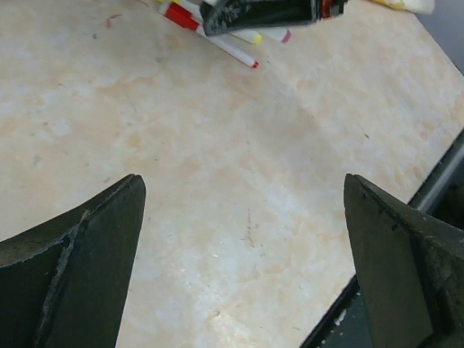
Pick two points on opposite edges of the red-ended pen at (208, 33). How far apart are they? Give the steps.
Physical span ≈ 11.0 cm
Endpoints: (162, 4), (258, 64)
Span in the image = sqrt((258 - 162)^2 + (64 - 4)^2) = 113 px
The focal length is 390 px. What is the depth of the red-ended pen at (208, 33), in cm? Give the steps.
Depth = focal length * physical span / span in the image = 390 * 11.0 / 113 = 38.0 cm
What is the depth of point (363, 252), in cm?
12.4
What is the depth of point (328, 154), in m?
0.404
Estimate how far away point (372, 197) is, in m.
0.117
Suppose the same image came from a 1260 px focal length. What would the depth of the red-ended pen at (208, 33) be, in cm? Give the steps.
Depth = focal length * physical span / span in the image = 1260 * 11.0 / 113 = 122.7 cm
